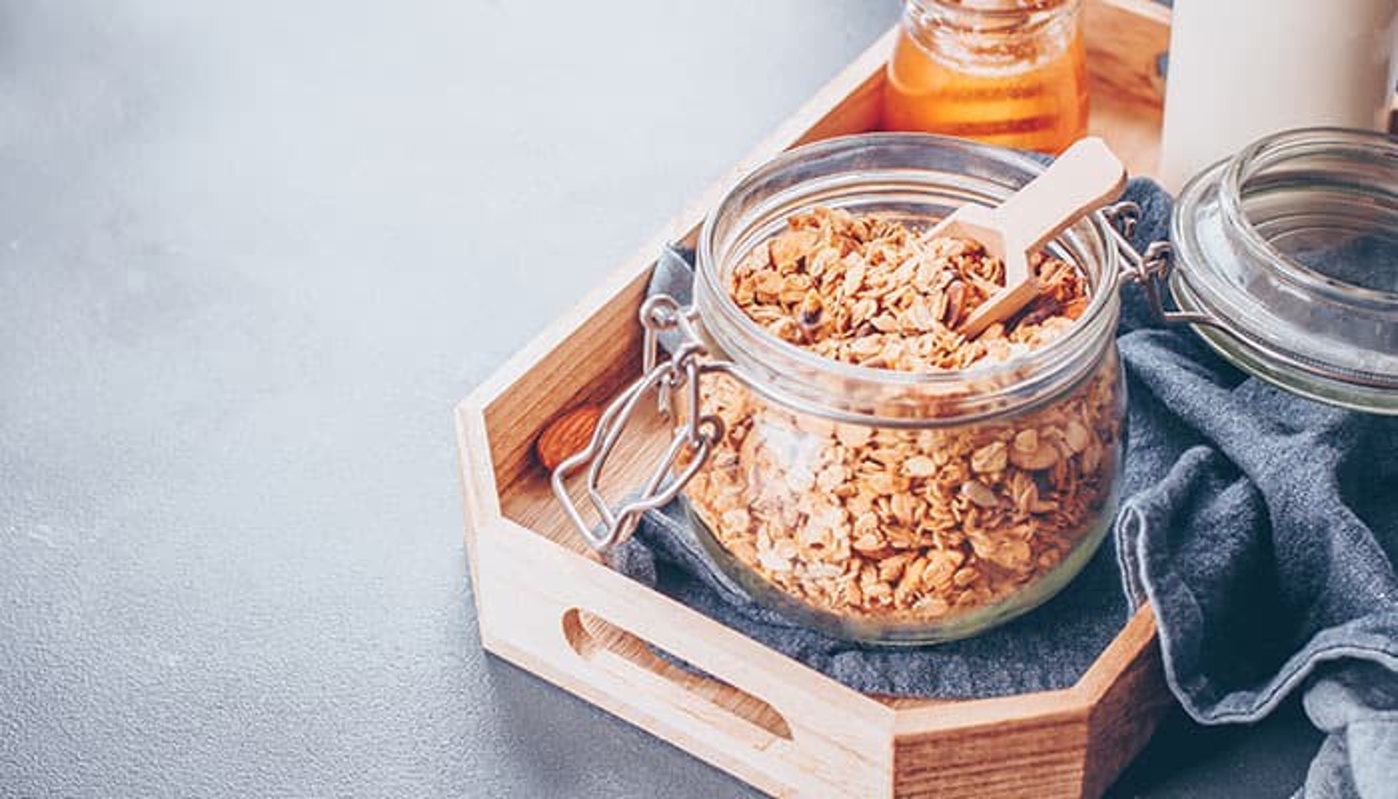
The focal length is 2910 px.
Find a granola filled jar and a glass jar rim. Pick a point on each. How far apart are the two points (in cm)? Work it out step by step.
Granola filled jar: at (887, 398), depth ≈ 68.0 cm
Glass jar rim: at (875, 376), depth ≈ 67.6 cm
Gap in the image plane ≈ 0.6 cm
Depth gap = 68.0 − 67.6 = 0.4 cm
Total distance = √(gap in the image plane² + depth gap²) = √(0.6² + 0.4²) = 0.7 cm
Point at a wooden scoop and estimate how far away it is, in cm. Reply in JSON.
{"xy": [1035, 222], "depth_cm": 71.6}
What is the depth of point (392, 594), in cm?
79.9
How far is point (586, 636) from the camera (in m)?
0.76
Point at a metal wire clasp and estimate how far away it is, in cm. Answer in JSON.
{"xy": [626, 408], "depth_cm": 69.6}
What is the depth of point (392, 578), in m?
0.80
